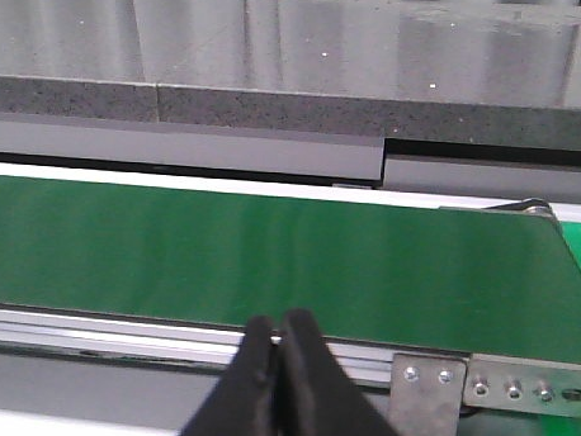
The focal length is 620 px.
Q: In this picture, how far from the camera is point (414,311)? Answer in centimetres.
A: 32.8 centimetres
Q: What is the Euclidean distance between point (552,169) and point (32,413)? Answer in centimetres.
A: 48.9 centimetres
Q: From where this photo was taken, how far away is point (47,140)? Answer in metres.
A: 0.639 metres
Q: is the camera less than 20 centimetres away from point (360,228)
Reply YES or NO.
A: NO
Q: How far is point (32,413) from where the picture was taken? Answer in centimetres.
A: 35.4 centimetres
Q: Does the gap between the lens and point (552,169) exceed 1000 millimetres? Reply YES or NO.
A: NO
